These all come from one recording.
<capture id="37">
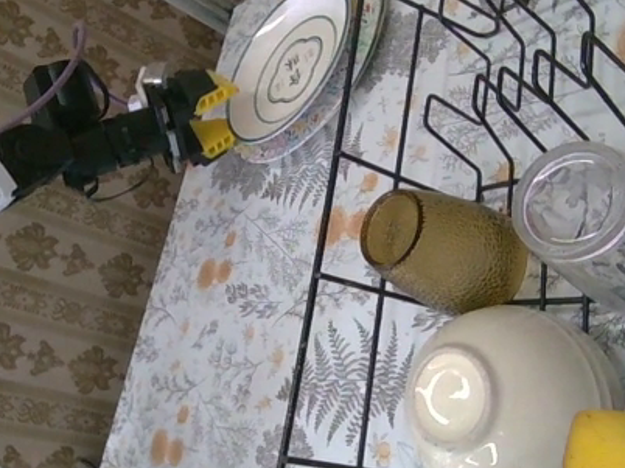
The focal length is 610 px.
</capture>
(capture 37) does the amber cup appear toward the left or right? right
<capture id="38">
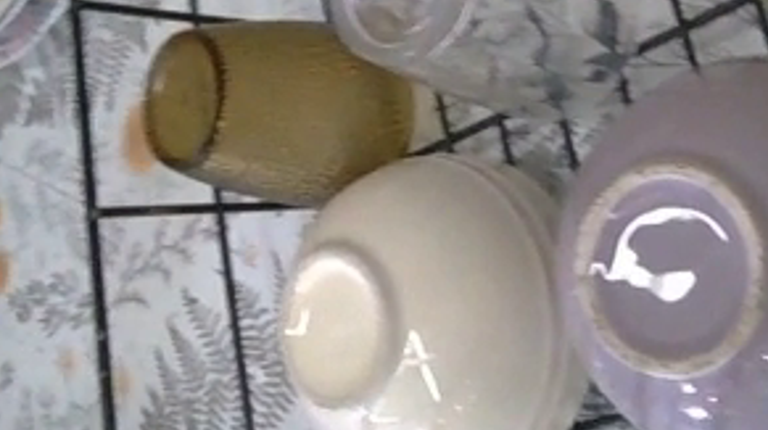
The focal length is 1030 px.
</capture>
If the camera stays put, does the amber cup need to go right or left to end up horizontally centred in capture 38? right
